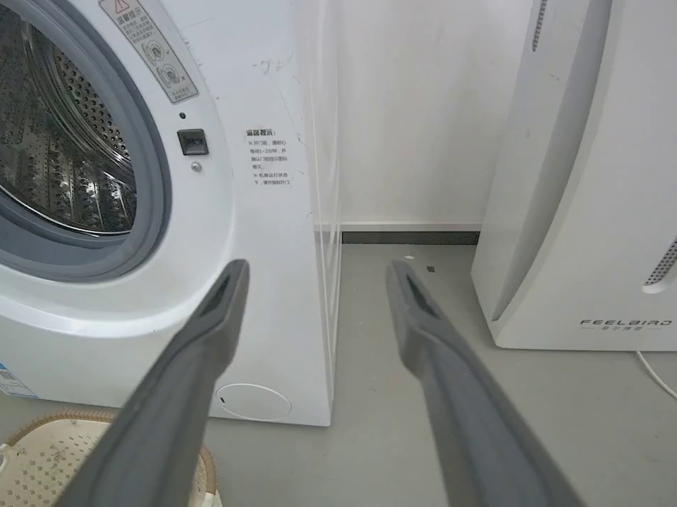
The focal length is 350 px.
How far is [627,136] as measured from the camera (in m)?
0.398

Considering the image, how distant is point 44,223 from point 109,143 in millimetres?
222

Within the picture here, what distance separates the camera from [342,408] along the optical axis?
23.35 inches

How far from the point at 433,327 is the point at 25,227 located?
569mm

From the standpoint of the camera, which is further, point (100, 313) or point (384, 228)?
point (384, 228)

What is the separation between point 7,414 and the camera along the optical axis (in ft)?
1.904

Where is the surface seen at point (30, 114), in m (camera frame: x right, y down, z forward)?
(-0.546, -0.248, 0.558)

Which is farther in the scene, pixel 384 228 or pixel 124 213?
pixel 384 228

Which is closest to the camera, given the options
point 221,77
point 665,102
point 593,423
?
point 221,77

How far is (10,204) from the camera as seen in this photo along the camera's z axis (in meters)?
0.427

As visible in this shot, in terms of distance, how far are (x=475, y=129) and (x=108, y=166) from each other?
2.458 feet

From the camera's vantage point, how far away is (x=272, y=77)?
0.764 ft

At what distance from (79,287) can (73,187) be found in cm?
29.7

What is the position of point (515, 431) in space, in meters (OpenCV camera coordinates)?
(0.032, 0.032, 0.064)

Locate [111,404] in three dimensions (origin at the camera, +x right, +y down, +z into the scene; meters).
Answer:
(-0.387, 0.260, 0.558)

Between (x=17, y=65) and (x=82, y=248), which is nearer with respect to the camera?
(x=82, y=248)

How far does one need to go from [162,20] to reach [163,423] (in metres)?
0.272

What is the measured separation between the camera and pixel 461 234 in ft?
3.000

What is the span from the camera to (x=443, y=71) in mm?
699

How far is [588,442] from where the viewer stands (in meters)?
0.540

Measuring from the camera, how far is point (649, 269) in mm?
512

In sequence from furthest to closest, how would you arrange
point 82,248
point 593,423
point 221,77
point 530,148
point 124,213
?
point 124,213 → point 593,423 → point 530,148 → point 82,248 → point 221,77

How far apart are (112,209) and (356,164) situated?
0.528 meters
